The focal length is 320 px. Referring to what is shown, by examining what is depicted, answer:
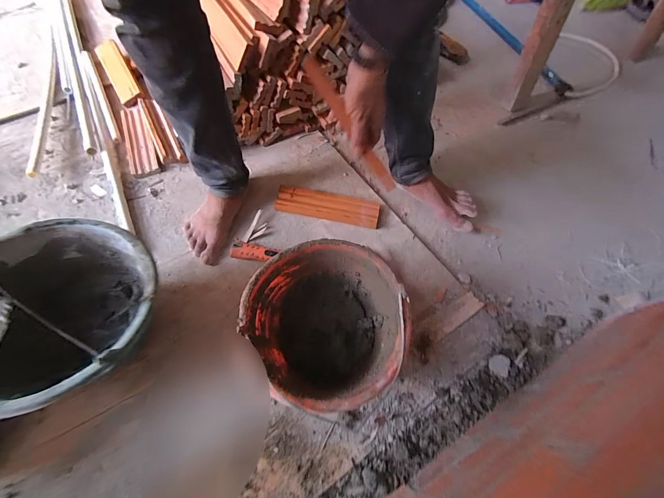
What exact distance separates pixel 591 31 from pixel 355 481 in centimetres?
167.0

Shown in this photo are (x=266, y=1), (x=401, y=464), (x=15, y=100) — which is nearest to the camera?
(x=401, y=464)

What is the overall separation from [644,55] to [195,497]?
1.605 meters

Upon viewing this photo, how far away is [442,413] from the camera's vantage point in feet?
1.805

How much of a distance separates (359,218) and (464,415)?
0.419 meters

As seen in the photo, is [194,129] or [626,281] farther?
[626,281]

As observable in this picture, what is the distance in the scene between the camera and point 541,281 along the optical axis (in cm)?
66.9

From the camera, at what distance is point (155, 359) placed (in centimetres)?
57.7

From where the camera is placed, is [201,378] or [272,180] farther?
[272,180]

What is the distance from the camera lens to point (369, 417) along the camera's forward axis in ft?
1.759

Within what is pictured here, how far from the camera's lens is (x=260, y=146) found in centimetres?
80.6

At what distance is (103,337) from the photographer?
556 mm

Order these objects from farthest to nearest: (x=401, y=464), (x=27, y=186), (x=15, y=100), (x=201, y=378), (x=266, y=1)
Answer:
(x=15, y=100)
(x=27, y=186)
(x=266, y=1)
(x=201, y=378)
(x=401, y=464)

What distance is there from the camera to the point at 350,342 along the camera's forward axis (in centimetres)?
56.4

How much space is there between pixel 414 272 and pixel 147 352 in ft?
1.748

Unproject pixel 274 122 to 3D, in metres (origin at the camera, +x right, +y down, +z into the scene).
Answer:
(-0.138, -0.305, 0.764)

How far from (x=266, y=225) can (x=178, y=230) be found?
191mm

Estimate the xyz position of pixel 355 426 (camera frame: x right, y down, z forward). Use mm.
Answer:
(40, 294, 530)

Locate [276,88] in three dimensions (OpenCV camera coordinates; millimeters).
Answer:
(-124, -359, 713)

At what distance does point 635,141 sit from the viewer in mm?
1250

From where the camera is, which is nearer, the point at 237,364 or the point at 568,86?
the point at 237,364

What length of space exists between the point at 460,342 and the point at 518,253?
26.2 cm

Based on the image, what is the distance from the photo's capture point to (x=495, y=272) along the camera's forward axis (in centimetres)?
67.9
